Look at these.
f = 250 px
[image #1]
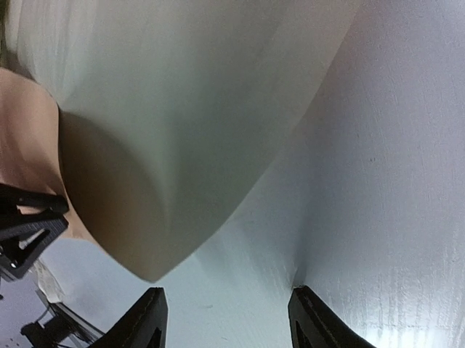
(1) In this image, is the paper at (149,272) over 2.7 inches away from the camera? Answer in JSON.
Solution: {"answer": true}
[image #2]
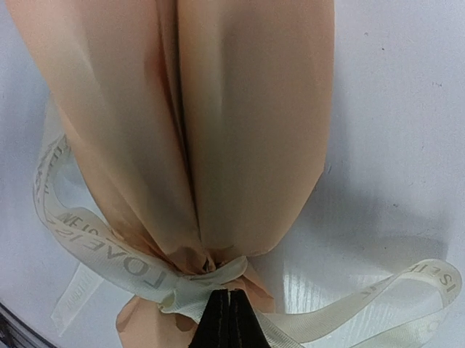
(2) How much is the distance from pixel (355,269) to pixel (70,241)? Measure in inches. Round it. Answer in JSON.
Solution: {"answer_in": 6}
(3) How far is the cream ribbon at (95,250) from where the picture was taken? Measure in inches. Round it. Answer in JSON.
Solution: {"answer_in": 4}
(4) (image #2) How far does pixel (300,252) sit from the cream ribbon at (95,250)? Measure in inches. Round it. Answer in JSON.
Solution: {"answer_in": 4}
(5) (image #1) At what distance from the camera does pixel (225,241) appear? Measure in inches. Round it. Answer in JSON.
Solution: {"answer_in": 4}
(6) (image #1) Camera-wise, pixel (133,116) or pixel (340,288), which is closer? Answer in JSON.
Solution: {"answer": "pixel (340,288)"}
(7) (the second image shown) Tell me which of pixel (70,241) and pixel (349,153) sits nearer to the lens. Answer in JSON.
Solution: {"answer": "pixel (70,241)"}
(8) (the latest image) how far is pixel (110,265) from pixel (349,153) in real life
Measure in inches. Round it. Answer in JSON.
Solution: {"answer_in": 5}
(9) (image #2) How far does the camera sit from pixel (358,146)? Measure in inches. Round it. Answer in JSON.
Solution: {"answer_in": 5}
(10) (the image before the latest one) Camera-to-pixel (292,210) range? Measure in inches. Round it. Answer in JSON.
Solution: {"answer_in": 3}
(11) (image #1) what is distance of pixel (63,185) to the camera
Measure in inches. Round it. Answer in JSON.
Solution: {"answer_in": 7}
